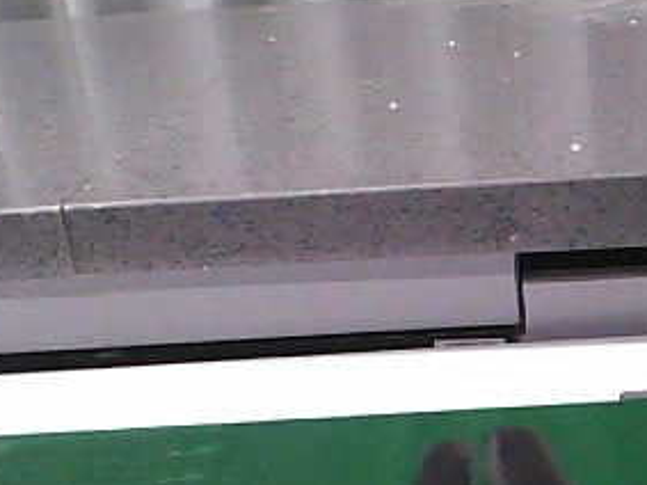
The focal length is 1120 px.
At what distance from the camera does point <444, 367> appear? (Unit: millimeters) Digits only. 563
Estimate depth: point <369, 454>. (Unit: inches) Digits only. 14.8
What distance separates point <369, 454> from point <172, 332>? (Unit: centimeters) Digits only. 26.5
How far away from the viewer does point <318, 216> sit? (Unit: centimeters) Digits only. 56.6
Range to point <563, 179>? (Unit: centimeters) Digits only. 52.8
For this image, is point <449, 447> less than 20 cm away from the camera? yes
